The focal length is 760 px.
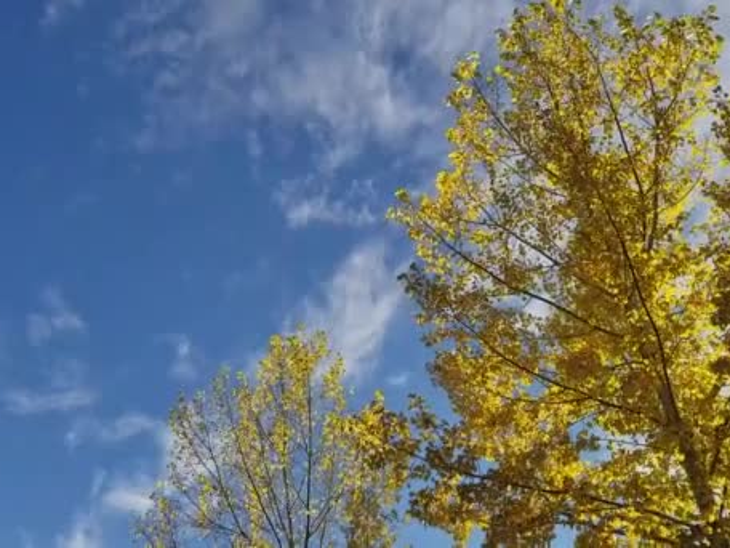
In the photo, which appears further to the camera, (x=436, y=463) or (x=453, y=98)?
(x=453, y=98)

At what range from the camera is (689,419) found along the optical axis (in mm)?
6192

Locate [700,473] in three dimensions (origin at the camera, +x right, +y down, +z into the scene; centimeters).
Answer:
(259, 154, 578)

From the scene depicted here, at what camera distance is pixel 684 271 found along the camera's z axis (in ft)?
21.0

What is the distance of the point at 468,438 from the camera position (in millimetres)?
6760

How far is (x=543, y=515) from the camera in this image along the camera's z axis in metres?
5.96

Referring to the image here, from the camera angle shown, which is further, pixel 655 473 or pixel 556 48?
pixel 556 48

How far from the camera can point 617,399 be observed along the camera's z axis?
6.56 m

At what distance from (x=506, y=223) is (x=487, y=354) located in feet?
4.40

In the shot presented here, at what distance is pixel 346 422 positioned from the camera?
7.07 m

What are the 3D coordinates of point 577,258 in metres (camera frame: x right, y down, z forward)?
(1.93, -0.14, 6.83)

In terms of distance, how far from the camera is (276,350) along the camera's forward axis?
12.5m

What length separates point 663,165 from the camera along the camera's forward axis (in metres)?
7.04

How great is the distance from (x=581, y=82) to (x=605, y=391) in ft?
9.73

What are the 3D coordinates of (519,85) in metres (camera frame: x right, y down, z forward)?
(1.55, -1.89, 7.55)

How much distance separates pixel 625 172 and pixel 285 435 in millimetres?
6945

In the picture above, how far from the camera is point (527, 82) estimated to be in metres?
7.50

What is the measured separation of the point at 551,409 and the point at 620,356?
854 millimetres

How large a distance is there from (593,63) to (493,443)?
3.77 meters

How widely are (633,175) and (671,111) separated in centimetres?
72
